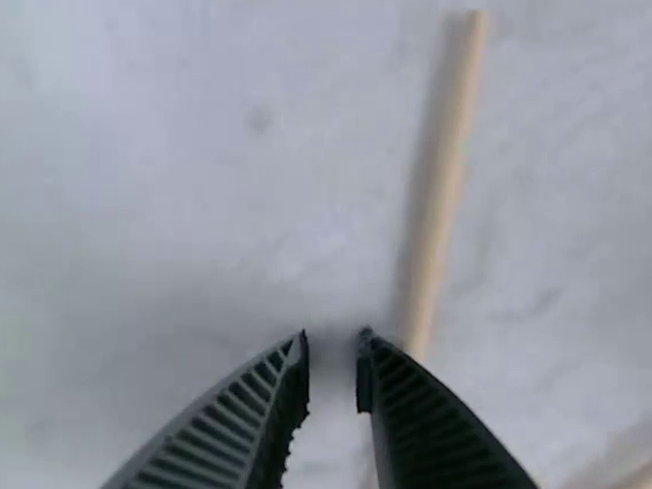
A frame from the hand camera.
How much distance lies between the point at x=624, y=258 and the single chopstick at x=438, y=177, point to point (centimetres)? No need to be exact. 4 cm.
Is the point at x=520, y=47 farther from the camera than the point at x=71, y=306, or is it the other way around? The point at x=71, y=306.
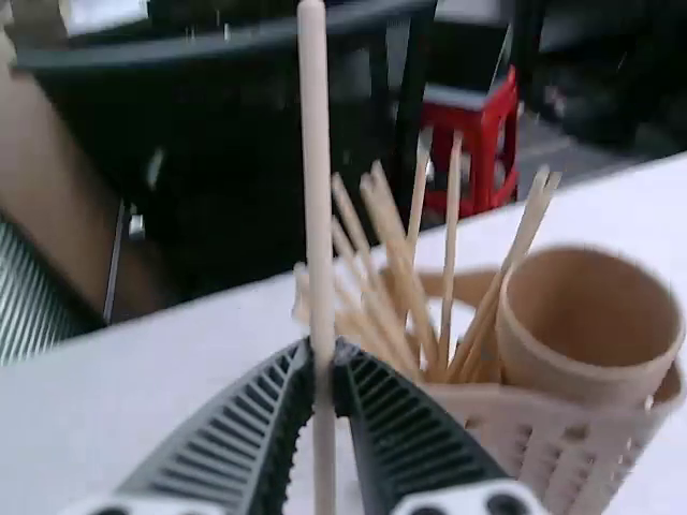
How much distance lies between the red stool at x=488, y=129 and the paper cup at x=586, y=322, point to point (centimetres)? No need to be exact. 115 cm.
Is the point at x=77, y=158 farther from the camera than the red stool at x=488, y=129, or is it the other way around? The red stool at x=488, y=129.
